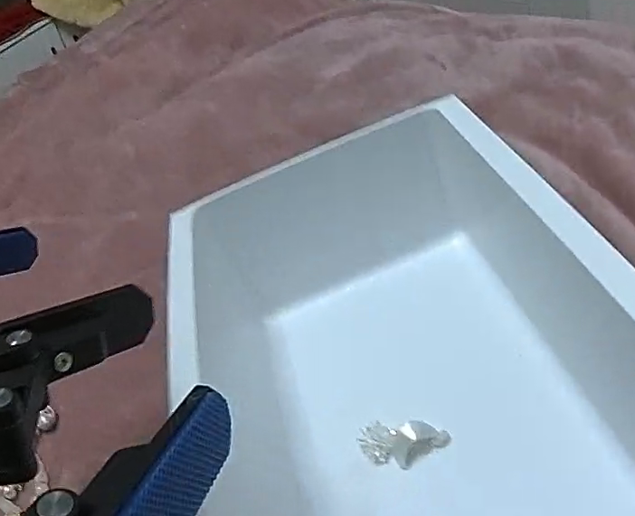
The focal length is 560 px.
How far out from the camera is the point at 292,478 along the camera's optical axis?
0.267 m

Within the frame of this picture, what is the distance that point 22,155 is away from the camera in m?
0.639

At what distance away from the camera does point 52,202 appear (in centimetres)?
56.2

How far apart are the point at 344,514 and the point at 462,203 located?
0.198 m

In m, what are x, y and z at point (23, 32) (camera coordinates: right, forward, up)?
(-1.014, 1.543, 0.693)

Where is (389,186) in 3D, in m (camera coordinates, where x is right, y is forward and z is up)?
(0.044, 0.338, 0.044)

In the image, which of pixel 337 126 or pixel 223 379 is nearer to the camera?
pixel 223 379

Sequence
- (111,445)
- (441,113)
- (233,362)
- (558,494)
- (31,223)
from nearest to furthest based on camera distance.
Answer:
(558,494) → (233,362) → (441,113) → (111,445) → (31,223)

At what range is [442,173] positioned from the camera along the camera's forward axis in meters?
0.336

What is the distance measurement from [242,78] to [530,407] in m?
0.520

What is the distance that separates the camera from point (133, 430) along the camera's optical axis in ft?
1.088

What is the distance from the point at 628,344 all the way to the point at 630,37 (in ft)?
1.435

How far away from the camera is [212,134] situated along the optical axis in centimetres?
56.9

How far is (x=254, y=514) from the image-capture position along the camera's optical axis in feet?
0.667

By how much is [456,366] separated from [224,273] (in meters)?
0.145

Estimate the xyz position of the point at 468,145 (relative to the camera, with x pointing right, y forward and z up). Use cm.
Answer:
(7.7, 27.5, 5.8)

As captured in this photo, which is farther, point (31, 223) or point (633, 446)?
point (31, 223)

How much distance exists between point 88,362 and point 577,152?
0.339 metres

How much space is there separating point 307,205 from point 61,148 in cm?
46.1

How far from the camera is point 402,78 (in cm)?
53.3

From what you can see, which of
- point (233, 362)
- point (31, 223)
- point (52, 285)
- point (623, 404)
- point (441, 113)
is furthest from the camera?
point (31, 223)

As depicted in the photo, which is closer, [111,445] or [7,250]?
[7,250]

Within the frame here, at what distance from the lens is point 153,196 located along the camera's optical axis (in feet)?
1.711
